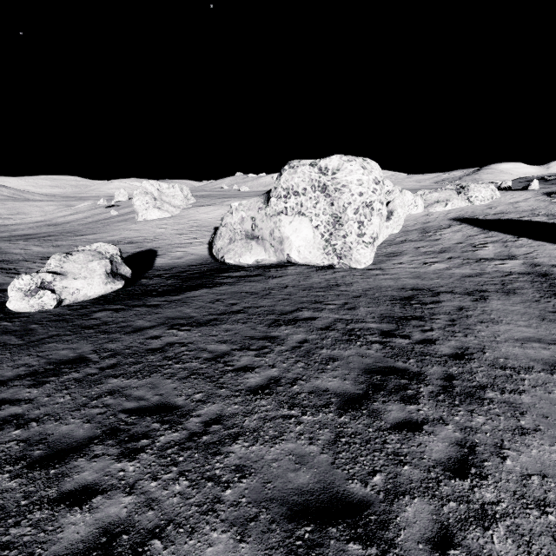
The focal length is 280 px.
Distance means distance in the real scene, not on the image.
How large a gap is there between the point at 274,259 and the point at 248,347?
37.5 feet

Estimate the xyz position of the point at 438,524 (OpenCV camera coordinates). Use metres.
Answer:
(2.20, 3.38, 3.82)

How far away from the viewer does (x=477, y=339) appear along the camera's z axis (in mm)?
8969

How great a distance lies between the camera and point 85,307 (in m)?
13.6

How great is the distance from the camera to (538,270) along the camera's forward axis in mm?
15695

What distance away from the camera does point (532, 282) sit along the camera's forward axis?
14.1 m

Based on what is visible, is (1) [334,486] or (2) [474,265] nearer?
(1) [334,486]

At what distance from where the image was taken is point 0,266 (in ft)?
83.4

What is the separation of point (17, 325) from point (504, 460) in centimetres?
1603

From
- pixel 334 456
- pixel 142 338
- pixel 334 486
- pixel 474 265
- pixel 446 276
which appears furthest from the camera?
pixel 474 265

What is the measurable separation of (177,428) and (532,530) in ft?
18.9

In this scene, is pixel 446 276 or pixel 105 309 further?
pixel 446 276

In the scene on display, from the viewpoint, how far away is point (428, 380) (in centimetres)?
699

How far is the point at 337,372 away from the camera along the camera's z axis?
7.42 meters

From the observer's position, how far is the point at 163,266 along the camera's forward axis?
89.9 feet

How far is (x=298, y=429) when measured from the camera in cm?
552

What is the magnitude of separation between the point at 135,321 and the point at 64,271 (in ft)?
21.7

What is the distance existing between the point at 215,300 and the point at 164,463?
9541 mm

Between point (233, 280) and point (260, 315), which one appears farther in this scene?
point (233, 280)

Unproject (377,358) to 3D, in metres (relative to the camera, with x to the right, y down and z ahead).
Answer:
(2.88, 2.33, 8.05)

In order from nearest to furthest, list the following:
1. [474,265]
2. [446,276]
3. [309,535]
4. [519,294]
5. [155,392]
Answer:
[309,535] < [155,392] < [519,294] < [446,276] < [474,265]

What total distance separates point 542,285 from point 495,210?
21192 mm

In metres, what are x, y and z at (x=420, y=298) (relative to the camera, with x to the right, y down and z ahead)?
(6.62, 0.95, 12.88)
